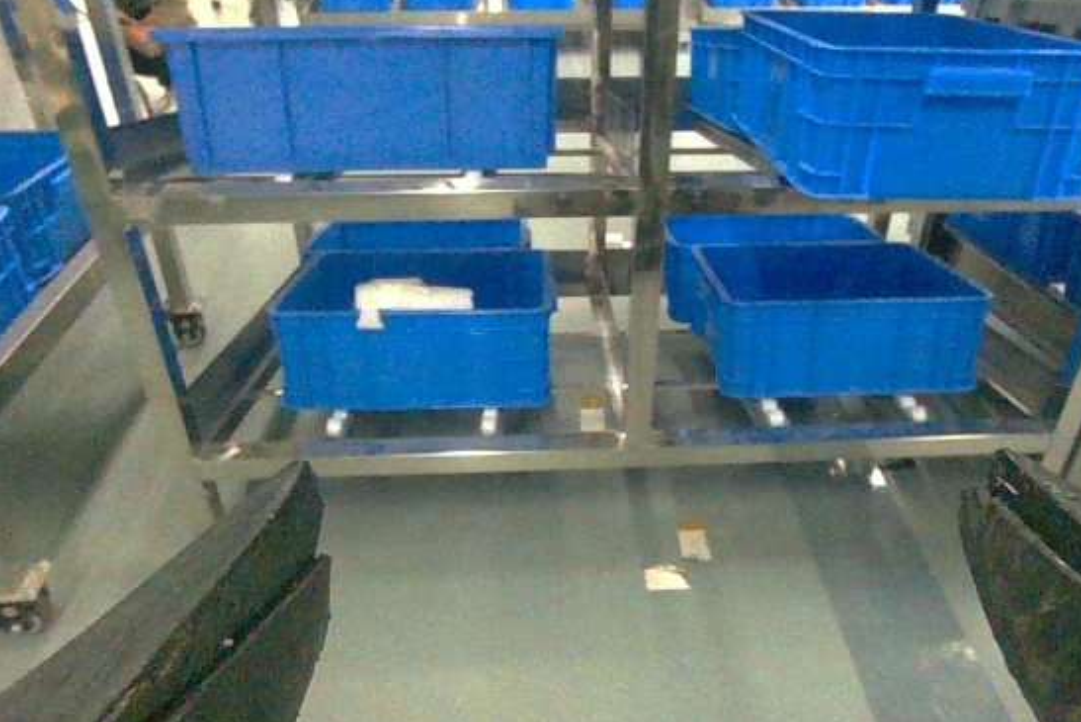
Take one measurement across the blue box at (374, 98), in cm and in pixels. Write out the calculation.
Actual span ≈ 45.4 cm
Endpoints: (179, 101), (557, 96)
Apparent span = √((557 - 179)² + (101 - 96)²) = 378 px
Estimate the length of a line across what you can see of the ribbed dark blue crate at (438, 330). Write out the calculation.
Actual span ≈ 40.7 cm
Endpoints: (275, 332), (548, 329)
Apparent span = √((548 - 275)² + (332 - 329)²) = 273 px
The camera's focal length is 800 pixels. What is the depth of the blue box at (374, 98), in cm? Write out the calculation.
Depth = focal length × actual span / apparent span = 800 × 45.4 / 378 = 96.1 cm
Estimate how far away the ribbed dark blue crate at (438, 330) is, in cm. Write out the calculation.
Depth = focal length × actual span / apparent span = 800 × 40.7 / 273 = 119.3 cm
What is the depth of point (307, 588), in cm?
9.7
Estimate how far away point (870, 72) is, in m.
0.820
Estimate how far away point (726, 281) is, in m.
1.534
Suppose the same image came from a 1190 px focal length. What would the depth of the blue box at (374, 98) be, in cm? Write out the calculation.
Depth = focal length × actual span / apparent span = 1190 × 45.4 / 378 = 142.9 cm
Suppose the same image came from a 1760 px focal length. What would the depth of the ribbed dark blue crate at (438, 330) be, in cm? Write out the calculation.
Depth = focal length × actual span / apparent span = 1760 × 40.7 / 273 = 262.4 cm
